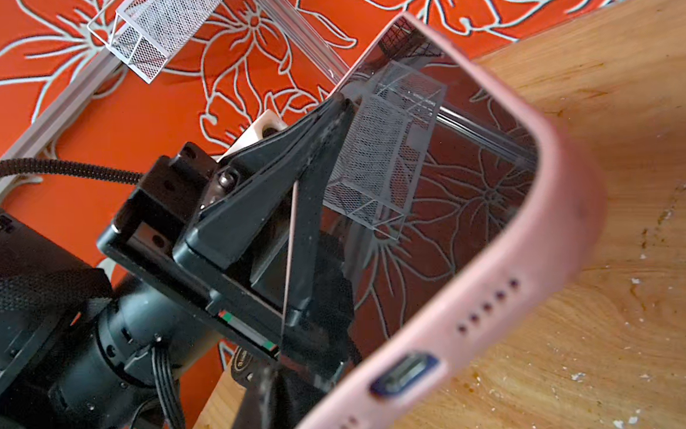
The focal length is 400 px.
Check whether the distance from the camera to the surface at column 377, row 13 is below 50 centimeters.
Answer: No
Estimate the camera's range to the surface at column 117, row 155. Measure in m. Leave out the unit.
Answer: 0.611
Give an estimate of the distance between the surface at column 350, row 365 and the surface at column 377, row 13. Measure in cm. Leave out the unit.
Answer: 71.0
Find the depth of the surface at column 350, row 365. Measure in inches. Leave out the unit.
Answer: 3.0
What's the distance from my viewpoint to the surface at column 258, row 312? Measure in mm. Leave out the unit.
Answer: 172
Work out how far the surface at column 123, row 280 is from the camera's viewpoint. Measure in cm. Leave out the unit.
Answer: 20.7
